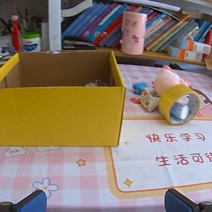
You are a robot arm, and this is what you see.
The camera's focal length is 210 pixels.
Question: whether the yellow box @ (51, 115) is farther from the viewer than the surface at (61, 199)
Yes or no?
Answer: Yes.

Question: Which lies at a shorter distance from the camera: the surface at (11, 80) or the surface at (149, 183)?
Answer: The surface at (149, 183).

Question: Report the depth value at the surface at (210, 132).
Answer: 42.9 centimetres.

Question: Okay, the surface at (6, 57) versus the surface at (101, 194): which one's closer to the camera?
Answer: The surface at (101, 194).

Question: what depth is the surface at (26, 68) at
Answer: 48.3 centimetres.

